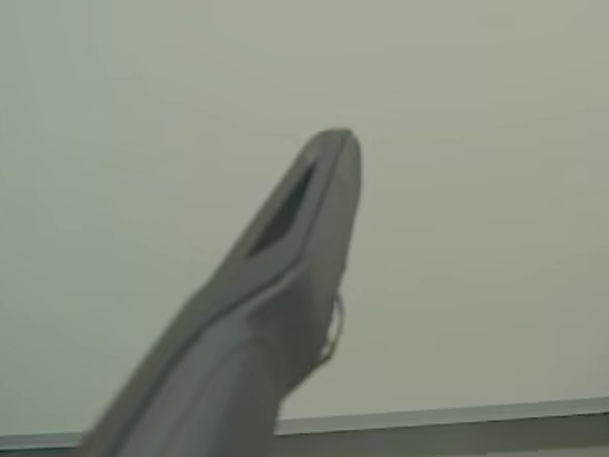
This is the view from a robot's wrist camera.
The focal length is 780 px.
> Tell me the distance between the camera and the spot at (x=128, y=418).
7.7 cm.
> Tell me the distance between the camera and the spot at (x=225, y=383).
8.0 cm.
> Tell me the distance between the camera and the spot at (x=64, y=70).
91.4 cm.
> Tell me the distance between the camera and the spot at (x=98, y=8).
87.3 cm.
> Tell me the distance between the camera and the spot at (x=204, y=326).
8.5 cm.
